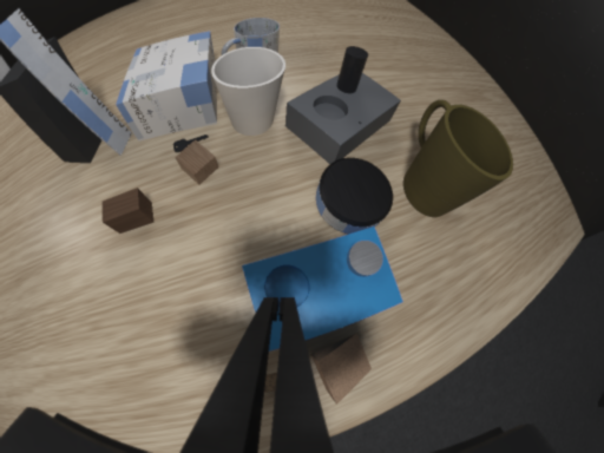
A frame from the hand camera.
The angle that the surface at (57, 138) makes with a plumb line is 0 deg.
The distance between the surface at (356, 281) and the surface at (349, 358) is 79 mm.
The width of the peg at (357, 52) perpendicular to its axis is 28 mm.
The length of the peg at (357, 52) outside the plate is 59 mm.
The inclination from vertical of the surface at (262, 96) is 8 deg.
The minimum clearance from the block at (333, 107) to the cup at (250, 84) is 11 mm.
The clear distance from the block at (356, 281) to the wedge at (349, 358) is 18 mm.
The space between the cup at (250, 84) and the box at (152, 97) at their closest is 10 mm.
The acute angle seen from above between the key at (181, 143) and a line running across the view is 21 deg.
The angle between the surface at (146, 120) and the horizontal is 90 deg.
